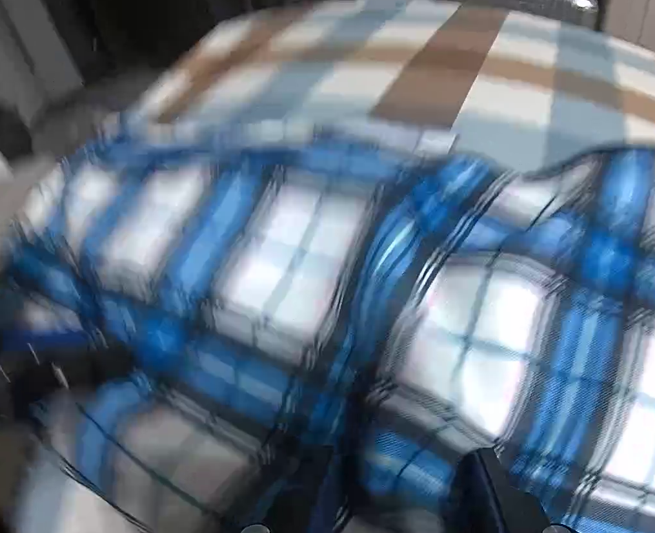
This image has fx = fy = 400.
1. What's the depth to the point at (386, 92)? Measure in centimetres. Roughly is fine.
Estimated at 29 centimetres.
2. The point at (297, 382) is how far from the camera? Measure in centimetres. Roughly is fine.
It's roughly 14 centimetres from the lens.
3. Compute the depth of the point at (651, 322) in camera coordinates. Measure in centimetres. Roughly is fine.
11 centimetres from the camera.
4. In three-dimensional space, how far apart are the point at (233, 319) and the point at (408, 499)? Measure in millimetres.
Just about 100 millimetres.
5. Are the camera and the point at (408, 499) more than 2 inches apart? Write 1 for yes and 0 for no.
1
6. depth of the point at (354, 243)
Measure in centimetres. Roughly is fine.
About 16 centimetres.
